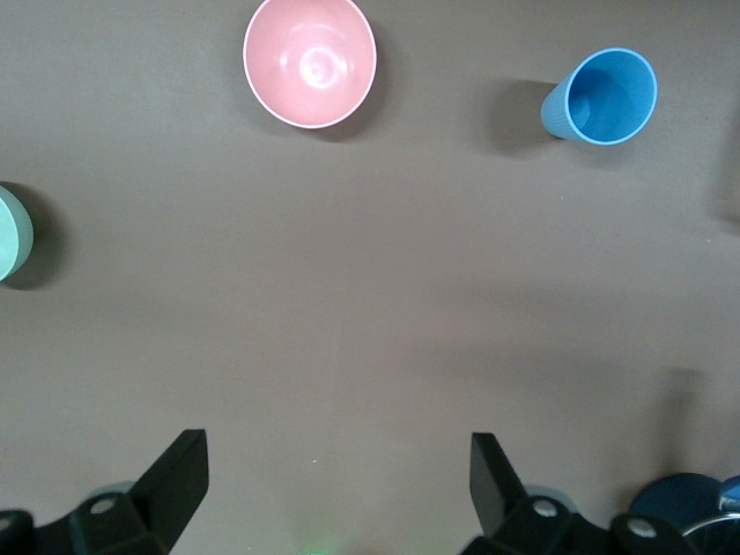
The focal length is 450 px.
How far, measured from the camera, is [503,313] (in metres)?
0.562

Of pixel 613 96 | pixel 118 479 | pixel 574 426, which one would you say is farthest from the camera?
pixel 118 479

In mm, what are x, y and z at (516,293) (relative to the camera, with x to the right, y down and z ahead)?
(178, 17, 556)

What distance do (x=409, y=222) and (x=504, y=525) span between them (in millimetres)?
455

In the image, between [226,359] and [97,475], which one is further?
[97,475]

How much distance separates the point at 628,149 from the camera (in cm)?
51.2

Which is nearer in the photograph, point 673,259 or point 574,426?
point 673,259

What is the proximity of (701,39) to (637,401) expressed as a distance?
0.435m

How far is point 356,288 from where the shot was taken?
55.8cm

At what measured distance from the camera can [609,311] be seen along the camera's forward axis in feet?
1.831

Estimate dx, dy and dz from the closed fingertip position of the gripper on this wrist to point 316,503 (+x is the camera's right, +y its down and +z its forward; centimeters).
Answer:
(-7.0, 26.1, 47.2)

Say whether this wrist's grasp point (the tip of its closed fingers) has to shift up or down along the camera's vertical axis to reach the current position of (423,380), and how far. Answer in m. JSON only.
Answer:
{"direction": "down", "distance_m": 0.073}

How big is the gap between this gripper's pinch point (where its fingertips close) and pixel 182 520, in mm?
57

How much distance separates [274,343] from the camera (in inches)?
22.79

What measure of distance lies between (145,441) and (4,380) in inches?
8.02

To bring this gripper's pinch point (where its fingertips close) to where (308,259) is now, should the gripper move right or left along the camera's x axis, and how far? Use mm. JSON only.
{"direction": "left", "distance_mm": 69}

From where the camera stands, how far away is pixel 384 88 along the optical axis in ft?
1.650

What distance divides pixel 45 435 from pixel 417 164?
62.9 centimetres

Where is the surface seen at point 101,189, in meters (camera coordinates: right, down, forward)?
(-0.330, -0.110, 0.538)

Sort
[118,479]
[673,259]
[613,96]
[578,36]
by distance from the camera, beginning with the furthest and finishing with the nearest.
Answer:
1. [118,479]
2. [673,259]
3. [578,36]
4. [613,96]

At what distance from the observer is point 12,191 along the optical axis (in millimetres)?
541

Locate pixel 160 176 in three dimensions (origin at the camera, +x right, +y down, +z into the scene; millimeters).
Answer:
(-255, -123, 532)

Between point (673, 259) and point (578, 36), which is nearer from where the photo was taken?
point (578, 36)

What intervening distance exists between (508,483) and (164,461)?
0.094 metres

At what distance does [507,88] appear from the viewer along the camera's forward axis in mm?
500

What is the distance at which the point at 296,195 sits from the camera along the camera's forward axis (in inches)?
21.01

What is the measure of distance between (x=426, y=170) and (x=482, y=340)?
225 millimetres
